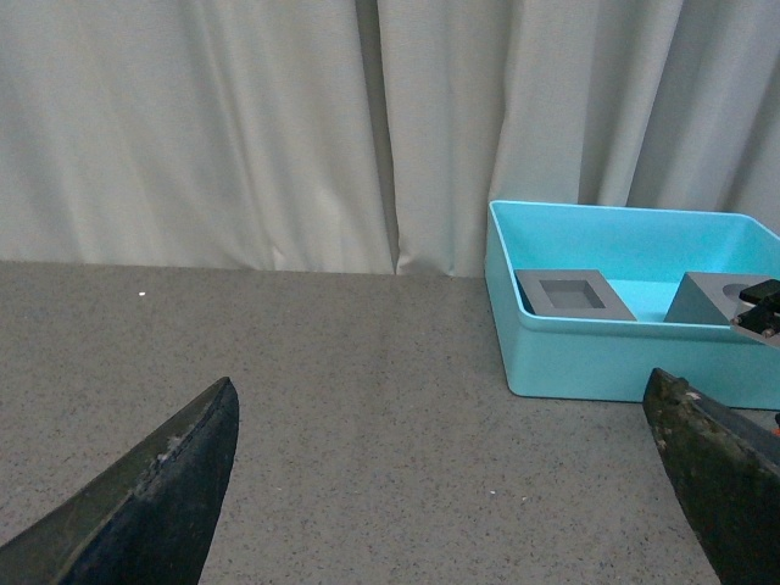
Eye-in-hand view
Forward distance along the tool axis, fingertips to the blue box at x=719, y=362? Use a full sentence.
Along the tool axis, the blue box at x=719, y=362 sits beyond the tool tip by 26 centimeters.

Tell me whether the blue box at x=719, y=362 sits left of the fingers.
no

